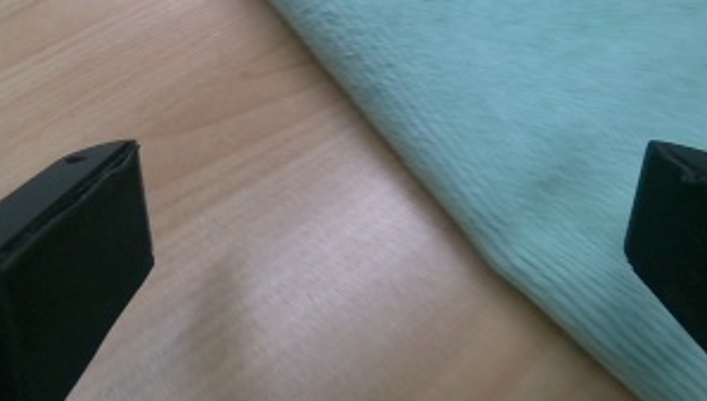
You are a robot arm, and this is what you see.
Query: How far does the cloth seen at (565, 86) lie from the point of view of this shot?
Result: 12.9 cm
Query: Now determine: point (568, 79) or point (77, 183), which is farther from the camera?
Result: Point (568, 79)
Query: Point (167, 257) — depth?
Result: 12.7 cm
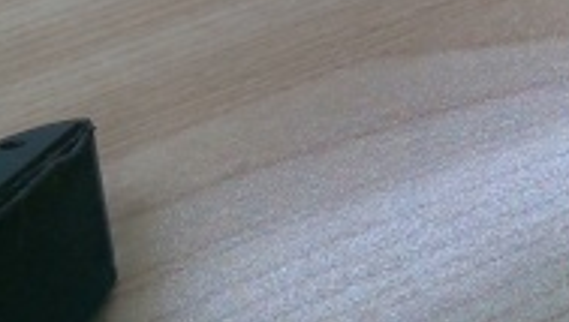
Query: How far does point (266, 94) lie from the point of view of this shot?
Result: 10.9 cm
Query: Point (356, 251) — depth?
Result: 9.7 cm
